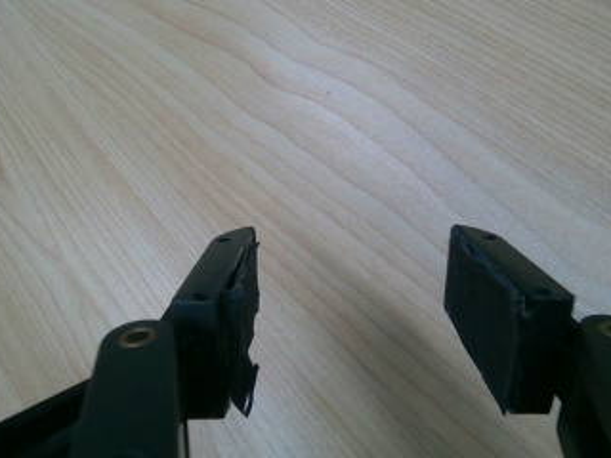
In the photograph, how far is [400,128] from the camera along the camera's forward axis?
153 mm

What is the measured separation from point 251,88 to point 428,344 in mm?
120

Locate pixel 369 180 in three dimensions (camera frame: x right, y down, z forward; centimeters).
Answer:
(2.3, -1.7, 14.9)

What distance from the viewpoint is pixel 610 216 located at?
0.130 m

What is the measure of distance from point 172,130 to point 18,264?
0.259 ft

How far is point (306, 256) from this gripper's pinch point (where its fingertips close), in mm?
34

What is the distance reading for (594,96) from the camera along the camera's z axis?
0.472ft

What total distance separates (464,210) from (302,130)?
0.220ft

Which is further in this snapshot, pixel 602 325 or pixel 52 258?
pixel 52 258

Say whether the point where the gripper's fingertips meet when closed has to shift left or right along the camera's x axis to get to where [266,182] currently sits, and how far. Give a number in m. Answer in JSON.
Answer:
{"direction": "left", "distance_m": 0.027}

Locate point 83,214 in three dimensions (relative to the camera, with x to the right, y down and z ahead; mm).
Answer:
(-87, -6, 165)

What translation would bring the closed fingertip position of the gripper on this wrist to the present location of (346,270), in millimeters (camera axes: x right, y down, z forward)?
(2, 7, 28)

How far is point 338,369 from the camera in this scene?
130 mm

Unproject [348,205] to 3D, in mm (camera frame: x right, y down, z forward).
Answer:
(15, -8, 147)

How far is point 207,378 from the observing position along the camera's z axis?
0.070m

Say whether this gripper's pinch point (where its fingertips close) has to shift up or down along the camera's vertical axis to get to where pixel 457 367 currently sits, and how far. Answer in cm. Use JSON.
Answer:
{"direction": "down", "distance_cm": 3.5}

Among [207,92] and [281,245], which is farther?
[207,92]

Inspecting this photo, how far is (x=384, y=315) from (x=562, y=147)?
8.5 cm

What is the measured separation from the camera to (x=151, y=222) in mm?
159

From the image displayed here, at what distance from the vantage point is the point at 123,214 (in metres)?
0.162

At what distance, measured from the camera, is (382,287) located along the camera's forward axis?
0.136m

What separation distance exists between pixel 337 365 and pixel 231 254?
63mm

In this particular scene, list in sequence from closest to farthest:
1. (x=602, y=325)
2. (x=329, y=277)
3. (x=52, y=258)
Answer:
(x=602, y=325) → (x=329, y=277) → (x=52, y=258)

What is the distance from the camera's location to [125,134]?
175 mm

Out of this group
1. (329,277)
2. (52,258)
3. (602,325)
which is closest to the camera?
(602,325)

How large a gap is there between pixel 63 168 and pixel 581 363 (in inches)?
7.38

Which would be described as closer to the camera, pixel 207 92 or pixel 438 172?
pixel 438 172
